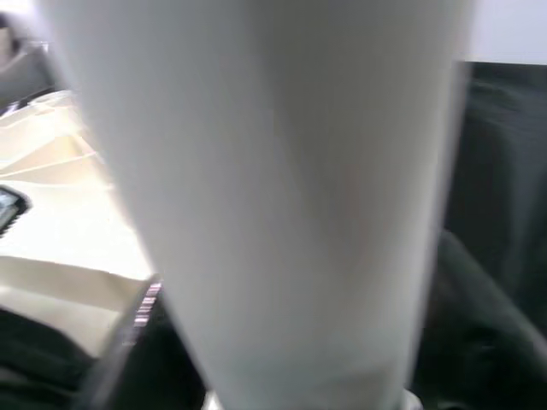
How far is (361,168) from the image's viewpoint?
4.7 cm

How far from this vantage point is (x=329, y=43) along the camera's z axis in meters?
0.040

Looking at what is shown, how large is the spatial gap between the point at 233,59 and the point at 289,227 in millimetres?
23

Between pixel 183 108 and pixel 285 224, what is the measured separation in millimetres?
21

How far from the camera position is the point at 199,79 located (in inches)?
1.61

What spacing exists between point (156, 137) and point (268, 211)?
0.059 ft

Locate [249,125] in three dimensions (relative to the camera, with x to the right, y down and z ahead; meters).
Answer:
(-0.003, -0.009, 0.043)

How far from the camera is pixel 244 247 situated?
5.1 centimetres

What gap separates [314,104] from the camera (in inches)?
1.67

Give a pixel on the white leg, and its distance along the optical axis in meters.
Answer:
(282,196), 0.047 meters

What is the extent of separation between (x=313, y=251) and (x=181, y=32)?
3.3 centimetres

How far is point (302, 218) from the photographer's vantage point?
0.049m

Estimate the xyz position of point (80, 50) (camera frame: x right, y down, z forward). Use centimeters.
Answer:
(-2.4, -1.9, 4.3)

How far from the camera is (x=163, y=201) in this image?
51 mm

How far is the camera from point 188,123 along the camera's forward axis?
1.72 inches
